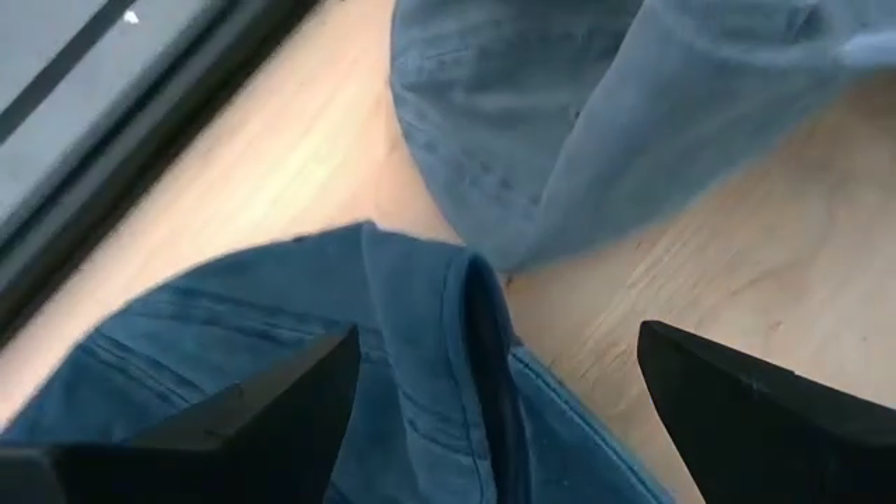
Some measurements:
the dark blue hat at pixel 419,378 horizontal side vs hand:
Left.
